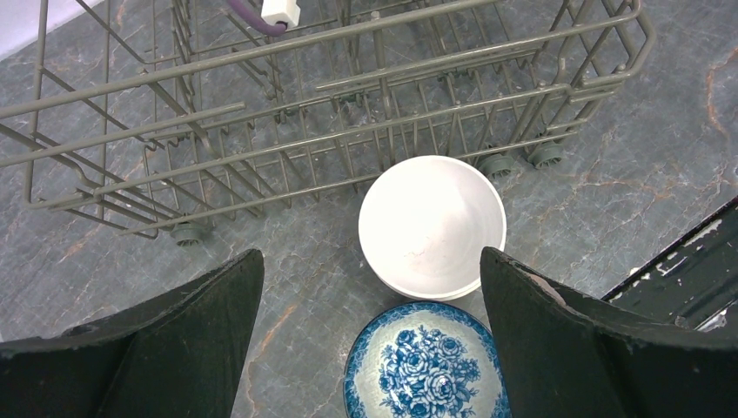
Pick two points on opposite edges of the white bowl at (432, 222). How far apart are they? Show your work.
Physical size: about 11.3 cm
Edges: (391, 287), (471, 166)
Apparent size = sqrt((471 - 391)^2 + (287 - 166)^2) = 145 px
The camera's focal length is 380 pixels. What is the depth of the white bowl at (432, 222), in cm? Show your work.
Depth = focal length * physical size / apparent size = 380 * 11.3 / 145 = 29.6 cm
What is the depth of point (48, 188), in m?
0.460
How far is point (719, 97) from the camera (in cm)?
40.0
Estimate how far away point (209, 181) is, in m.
0.439
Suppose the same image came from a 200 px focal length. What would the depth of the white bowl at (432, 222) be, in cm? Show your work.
Depth = focal length * physical size / apparent size = 200 * 11.3 / 145 = 15.6 cm
